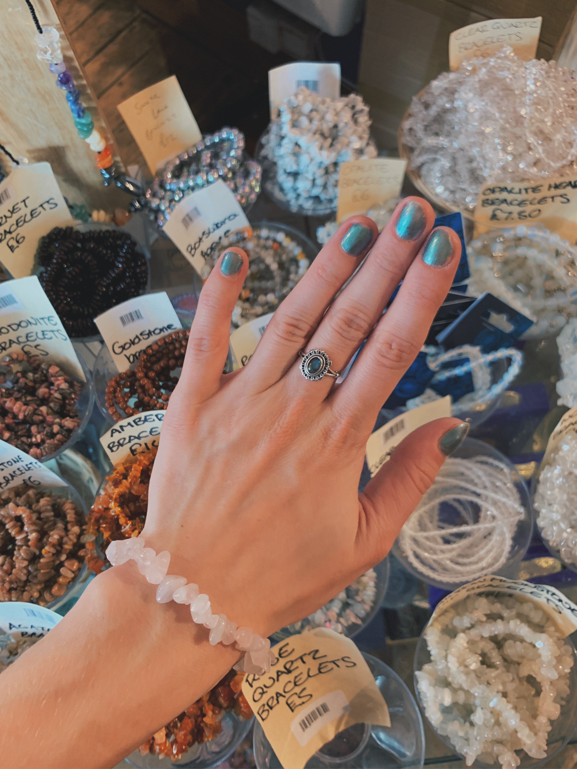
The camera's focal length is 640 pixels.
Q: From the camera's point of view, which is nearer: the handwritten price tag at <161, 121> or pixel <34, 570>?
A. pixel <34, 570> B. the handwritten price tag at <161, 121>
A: A
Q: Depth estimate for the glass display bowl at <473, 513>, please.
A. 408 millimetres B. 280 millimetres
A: A
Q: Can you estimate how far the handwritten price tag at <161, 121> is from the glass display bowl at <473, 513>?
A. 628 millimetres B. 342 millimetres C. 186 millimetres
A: B
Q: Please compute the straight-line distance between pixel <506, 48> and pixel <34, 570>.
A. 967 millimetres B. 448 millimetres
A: B
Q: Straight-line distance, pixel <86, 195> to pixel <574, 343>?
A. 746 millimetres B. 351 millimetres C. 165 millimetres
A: B
